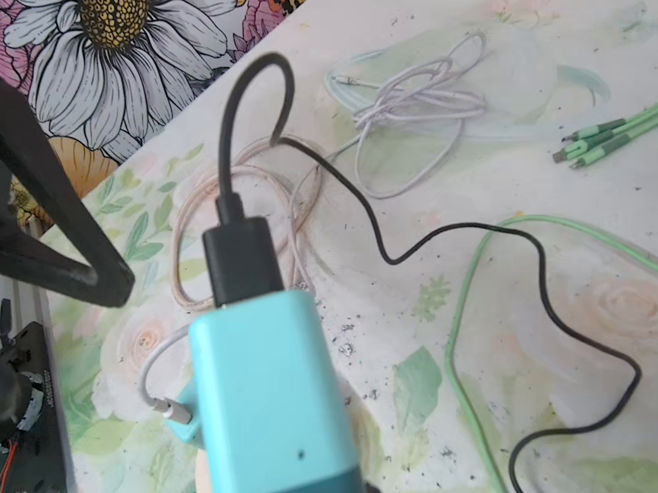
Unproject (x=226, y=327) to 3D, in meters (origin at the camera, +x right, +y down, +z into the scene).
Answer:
(-0.019, 0.014, 0.076)

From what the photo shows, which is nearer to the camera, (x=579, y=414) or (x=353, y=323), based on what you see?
(x=579, y=414)

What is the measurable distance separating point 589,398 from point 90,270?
255 millimetres

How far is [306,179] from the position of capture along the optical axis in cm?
41.6

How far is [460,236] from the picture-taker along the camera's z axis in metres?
0.320

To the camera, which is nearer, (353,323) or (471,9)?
(353,323)

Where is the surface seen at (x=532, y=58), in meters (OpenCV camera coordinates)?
(0.173, -0.150, 0.388)

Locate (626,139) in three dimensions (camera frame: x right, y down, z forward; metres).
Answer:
(0.201, -0.067, 0.309)

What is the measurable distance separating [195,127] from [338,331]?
35.9 cm

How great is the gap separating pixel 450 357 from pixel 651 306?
0.366 ft

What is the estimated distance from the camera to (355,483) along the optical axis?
0.236 feet

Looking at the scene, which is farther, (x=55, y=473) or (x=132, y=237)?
(x=132, y=237)

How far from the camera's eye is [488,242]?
310 millimetres

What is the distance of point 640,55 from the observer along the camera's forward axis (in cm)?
34.9

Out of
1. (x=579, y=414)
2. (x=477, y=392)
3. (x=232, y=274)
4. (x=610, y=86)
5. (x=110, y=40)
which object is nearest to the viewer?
(x=232, y=274)

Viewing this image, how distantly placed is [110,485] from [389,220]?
0.298 metres

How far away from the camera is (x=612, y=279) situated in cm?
26.7

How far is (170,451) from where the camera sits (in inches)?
12.34

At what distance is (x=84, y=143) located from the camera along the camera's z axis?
0.591m

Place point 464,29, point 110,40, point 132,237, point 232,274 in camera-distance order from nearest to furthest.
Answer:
point 232,274 < point 464,29 < point 132,237 < point 110,40

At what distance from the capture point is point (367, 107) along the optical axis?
16.88 inches

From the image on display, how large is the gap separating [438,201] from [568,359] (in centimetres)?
14.1

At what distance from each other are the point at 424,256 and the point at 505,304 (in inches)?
2.57
